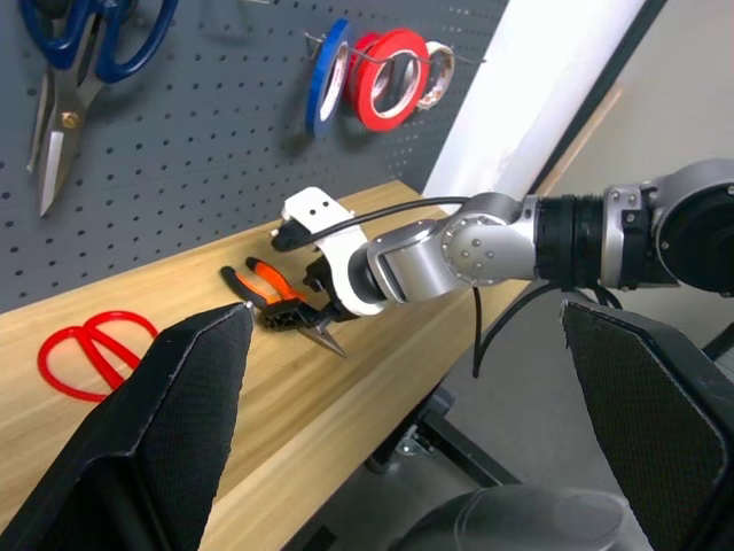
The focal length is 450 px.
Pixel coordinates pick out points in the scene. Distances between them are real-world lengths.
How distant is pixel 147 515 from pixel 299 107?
1.554ft

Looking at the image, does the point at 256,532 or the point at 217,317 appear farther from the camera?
the point at 256,532

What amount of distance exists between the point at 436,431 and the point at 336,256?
0.667 metres

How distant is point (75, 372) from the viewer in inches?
13.78

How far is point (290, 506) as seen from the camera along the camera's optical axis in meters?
0.333

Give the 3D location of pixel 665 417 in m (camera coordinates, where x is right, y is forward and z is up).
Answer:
(0.046, 0.068, -0.021)

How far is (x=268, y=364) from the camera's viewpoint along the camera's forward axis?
1.366 feet

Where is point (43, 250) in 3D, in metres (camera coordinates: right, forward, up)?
(-0.257, 0.360, 0.023)

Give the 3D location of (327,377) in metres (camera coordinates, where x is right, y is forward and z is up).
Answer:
(-0.034, 0.429, -0.093)

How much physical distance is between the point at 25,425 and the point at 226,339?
31.8 centimetres

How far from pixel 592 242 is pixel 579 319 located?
0.204 metres

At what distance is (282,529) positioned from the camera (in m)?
0.319

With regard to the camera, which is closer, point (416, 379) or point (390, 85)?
point (416, 379)

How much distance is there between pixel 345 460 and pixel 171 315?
8.05 inches

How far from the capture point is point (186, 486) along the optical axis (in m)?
0.070

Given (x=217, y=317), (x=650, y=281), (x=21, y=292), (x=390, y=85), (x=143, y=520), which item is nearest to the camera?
(x=143, y=520)

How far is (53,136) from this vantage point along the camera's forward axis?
286mm

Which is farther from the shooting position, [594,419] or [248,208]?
[248,208]

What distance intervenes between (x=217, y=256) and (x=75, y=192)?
0.165m

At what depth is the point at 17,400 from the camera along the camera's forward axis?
32.2 centimetres

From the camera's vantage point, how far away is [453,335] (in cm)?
54.1

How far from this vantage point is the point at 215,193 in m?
0.469

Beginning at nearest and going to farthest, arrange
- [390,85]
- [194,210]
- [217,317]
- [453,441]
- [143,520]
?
[143,520]
[217,317]
[194,210]
[390,85]
[453,441]
